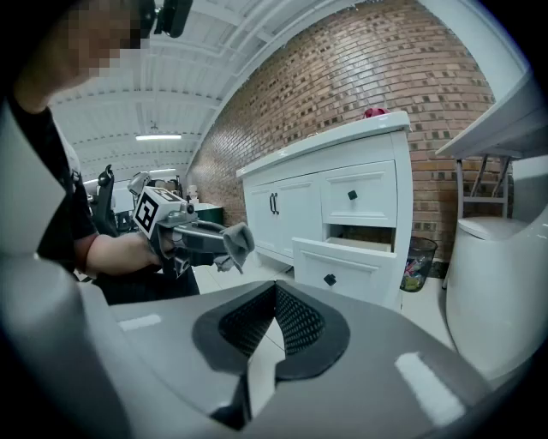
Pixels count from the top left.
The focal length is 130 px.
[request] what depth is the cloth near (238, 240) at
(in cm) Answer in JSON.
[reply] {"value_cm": 18.1}
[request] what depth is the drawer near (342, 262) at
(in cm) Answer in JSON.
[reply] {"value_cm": 30.4}
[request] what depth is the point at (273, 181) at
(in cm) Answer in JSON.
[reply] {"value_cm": 74.7}
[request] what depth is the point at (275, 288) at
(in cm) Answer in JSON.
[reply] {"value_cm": 9.8}
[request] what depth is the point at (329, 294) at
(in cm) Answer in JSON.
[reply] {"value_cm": 7.9}
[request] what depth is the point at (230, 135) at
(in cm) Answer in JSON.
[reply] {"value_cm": 202.2}
